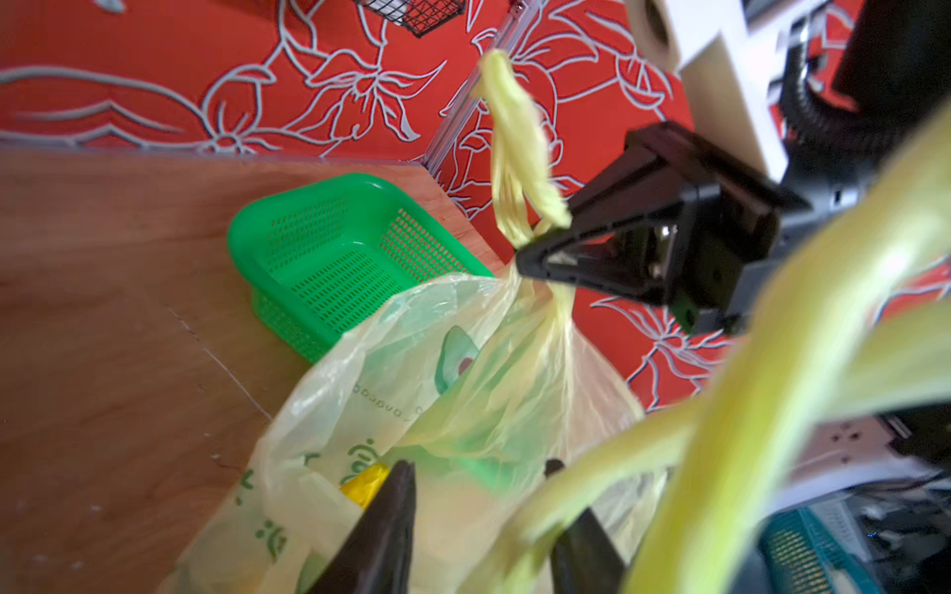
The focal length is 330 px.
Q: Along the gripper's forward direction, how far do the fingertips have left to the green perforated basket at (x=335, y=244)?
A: Approximately 374 mm.
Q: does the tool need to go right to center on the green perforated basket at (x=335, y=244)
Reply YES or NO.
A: NO
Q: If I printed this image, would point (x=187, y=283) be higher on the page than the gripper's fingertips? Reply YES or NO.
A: YES.
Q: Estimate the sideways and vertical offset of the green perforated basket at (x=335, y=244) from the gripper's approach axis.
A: 202 mm left / 70 mm down.
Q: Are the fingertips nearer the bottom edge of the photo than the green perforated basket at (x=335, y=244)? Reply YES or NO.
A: YES.
